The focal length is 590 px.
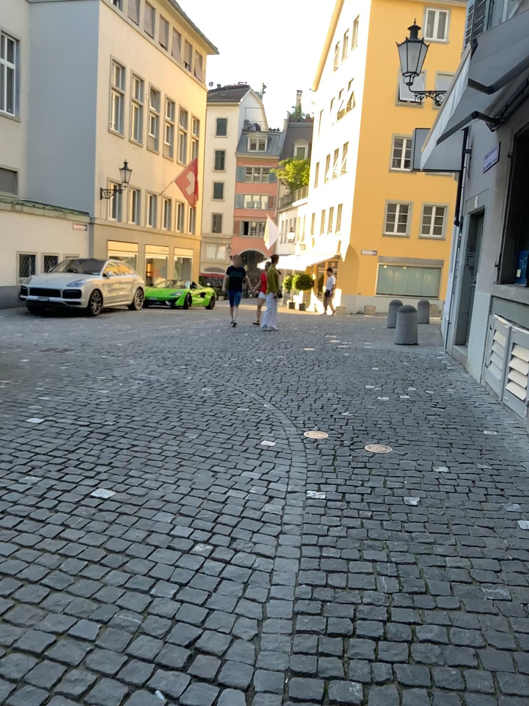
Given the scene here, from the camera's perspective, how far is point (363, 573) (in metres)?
2.46

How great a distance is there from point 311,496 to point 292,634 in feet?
4.09

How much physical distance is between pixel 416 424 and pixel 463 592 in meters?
2.47

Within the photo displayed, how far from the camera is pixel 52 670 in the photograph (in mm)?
1786

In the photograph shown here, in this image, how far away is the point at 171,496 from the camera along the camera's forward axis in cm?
313

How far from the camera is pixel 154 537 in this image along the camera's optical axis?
2.66 m

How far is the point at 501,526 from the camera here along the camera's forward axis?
2889 mm

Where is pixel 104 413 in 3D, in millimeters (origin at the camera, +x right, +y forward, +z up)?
(-1244, 4609, -536)

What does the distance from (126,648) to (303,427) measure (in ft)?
9.23

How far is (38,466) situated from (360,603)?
2038 mm

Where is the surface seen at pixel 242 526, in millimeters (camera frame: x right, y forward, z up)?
(-102, 2850, -879)

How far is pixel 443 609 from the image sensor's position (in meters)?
2.20

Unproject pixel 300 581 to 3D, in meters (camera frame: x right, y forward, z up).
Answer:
(0.15, 2.39, -0.96)

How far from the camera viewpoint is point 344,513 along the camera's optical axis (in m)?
3.06

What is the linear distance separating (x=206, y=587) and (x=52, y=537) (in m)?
0.76

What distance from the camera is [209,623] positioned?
2082 mm

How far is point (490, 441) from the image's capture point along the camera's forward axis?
4301mm
